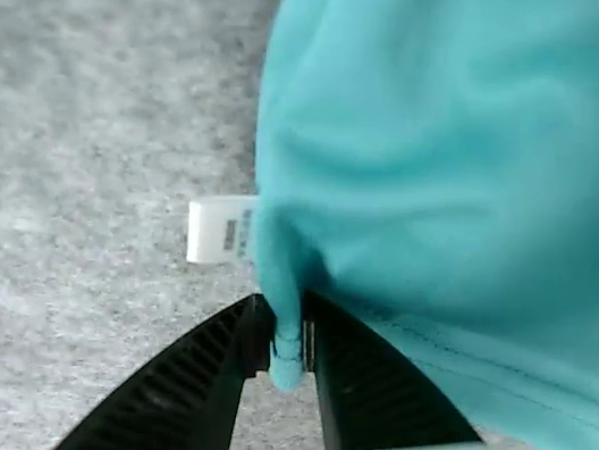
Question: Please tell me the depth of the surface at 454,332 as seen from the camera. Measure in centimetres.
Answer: 14.1

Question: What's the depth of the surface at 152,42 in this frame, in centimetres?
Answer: 9.3

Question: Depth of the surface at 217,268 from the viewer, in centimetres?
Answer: 12.5

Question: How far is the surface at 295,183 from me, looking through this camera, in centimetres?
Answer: 11.3

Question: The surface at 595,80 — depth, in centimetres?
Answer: 10.2

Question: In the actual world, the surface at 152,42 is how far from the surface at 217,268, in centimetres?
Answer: 5.4

